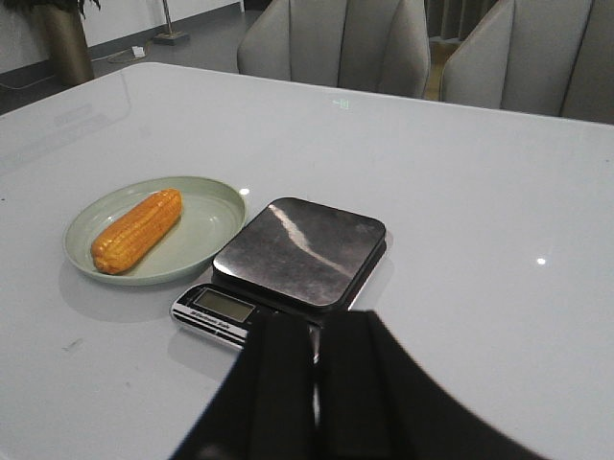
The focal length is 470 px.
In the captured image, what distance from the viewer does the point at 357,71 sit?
3.938 feet

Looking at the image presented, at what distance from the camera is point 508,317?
432 millimetres

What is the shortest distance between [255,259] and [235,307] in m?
0.053

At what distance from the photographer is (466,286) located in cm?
46.6

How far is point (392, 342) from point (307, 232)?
15.20 inches

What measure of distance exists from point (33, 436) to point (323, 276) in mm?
256

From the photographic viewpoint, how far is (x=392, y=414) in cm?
7.6

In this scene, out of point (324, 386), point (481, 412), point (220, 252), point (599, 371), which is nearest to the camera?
point (324, 386)

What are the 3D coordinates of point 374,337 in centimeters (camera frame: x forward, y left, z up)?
(10.0, -1.5, -2.5)

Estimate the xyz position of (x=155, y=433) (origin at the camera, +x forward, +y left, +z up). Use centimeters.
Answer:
(35.1, 10.9, -15.9)

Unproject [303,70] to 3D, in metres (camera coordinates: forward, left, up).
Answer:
(1.246, 0.002, 0.391)

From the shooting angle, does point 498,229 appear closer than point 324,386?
No

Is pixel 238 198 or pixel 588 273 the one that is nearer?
pixel 588 273

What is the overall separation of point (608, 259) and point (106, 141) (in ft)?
2.378

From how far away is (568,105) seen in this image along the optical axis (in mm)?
1029

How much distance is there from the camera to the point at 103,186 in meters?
0.660

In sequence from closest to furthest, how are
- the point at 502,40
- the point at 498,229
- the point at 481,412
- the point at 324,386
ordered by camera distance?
the point at 324,386 → the point at 481,412 → the point at 498,229 → the point at 502,40

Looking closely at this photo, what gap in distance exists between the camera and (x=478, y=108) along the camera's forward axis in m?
0.831

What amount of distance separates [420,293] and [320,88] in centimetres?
60.0

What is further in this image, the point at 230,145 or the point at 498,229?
the point at 230,145

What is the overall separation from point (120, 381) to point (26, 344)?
0.108 metres

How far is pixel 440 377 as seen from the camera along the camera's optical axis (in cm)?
38.2

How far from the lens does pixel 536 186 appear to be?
24.17 inches
